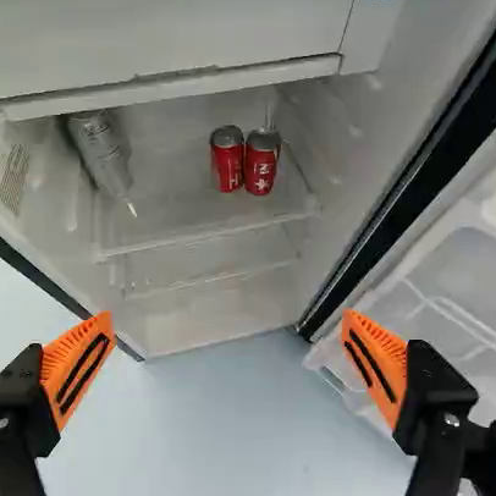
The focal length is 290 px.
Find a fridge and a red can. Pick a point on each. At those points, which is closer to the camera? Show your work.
Fridge: at (430, 80), depth ≈ 25.7 cm
Red can: at (227, 143), depth ≈ 45.8 cm
Depths: 25.7 < 45.8
Closer: fridge
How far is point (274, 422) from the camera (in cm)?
69.6
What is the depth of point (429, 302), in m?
0.311
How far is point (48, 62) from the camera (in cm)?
23.5
